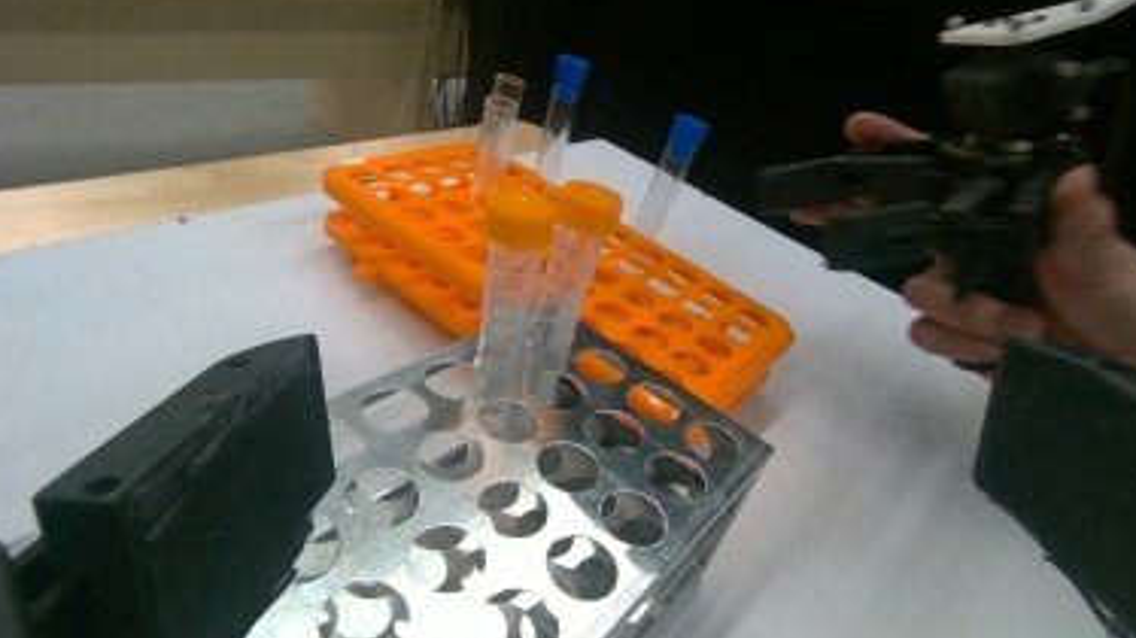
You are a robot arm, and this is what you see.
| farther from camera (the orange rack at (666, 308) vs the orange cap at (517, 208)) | the orange rack |
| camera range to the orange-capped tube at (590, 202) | 20.7 cm |
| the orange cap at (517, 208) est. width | 2.0 cm |
